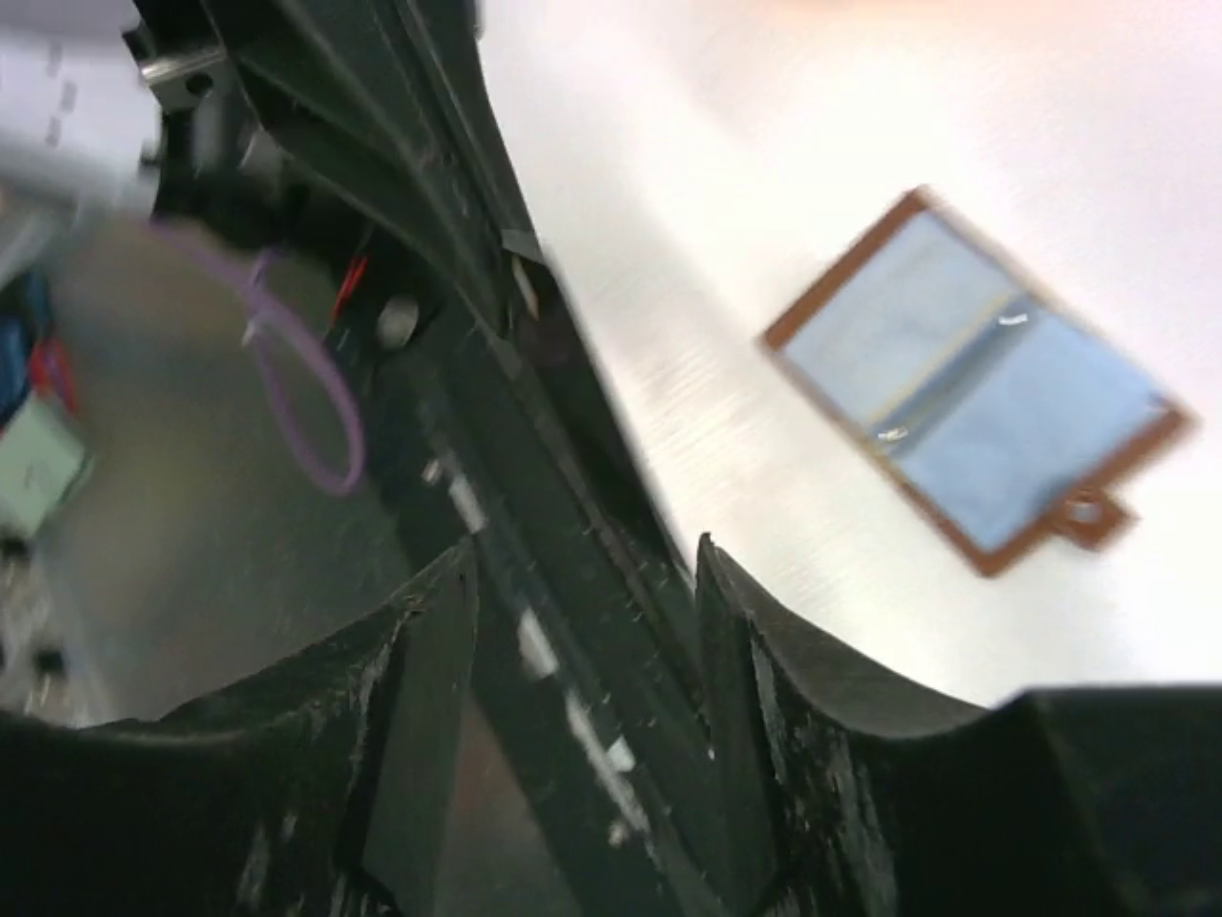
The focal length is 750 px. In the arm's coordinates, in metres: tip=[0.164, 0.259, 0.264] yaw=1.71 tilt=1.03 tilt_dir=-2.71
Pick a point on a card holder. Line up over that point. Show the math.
Card holder: pixel (995, 405)
Spot straight below the gripper: (818, 541)
Offset right in the picture ≈ 0.081 m
Offset up in the picture ≈ 0.059 m
Picture right, in the arm's axes = (cos(yaw), sin(yaw)) = (cos(1.71), sin(1.71)) = (-0.139, 0.990)
Picture up, in the arm's axes = (-sin(yaw), cos(yaw)) = (-0.990, -0.139)
Move = offset right · picture right + offset up · picture up = 0.081 · (-0.139, 0.990) + 0.059 · (-0.990, -0.139) = (-0.070, 0.072) m
Target = tip + move = (0.164, 0.259) + (-0.070, 0.072) = (0.094, 0.331) m
Length of the move = √((-0.070)² + 0.072²) = 0.100 m
Lined up to begin with (within 0.02 m)? 0.100 ≥ 0.02, so no
